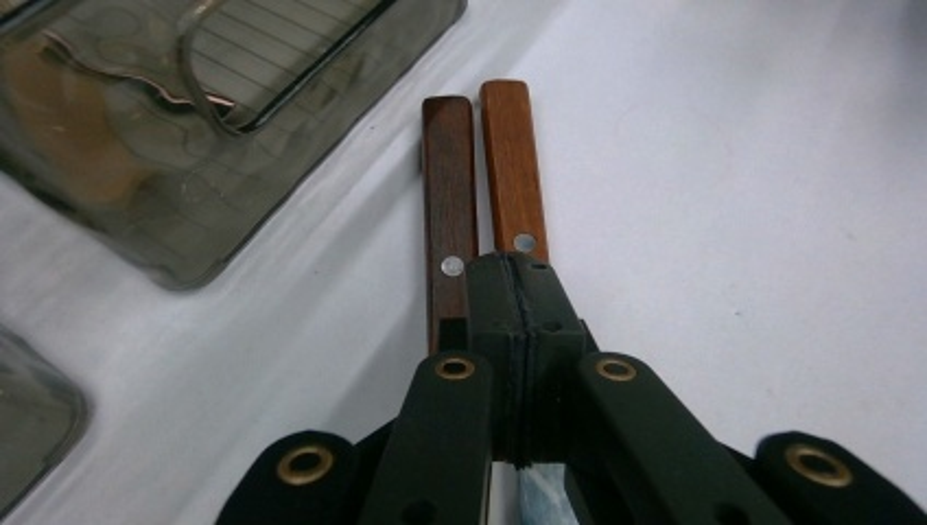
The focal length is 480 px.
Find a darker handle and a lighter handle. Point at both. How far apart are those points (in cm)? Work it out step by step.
Darker handle: at (447, 184), depth ≈ 13.7 cm
Lighter handle: at (514, 165), depth ≈ 14.2 cm
Offset across the image ≈ 2.1 cm
Depth offset = 14.2 − 13.7 = 0.5 cm
Straight-line distance = √(offset across the image² + depth offset²) = √(2.1² + 0.5²) = 2.2 cm
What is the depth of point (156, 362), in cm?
12.3
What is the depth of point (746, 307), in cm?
13.6
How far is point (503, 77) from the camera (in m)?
0.172
